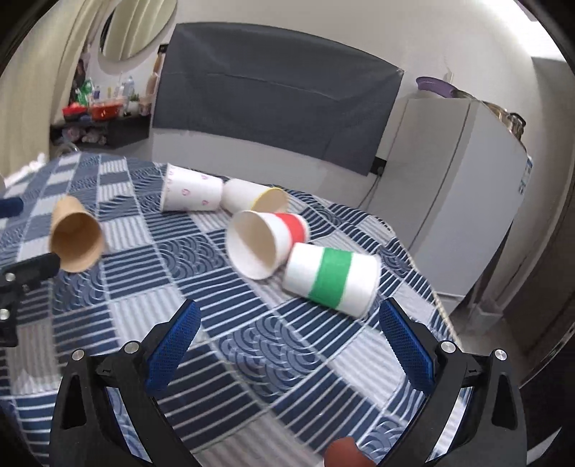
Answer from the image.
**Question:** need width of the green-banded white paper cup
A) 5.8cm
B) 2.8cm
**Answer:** A

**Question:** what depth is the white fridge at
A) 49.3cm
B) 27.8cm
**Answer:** A

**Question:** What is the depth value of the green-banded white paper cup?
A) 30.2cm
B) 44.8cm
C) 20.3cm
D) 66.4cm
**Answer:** C

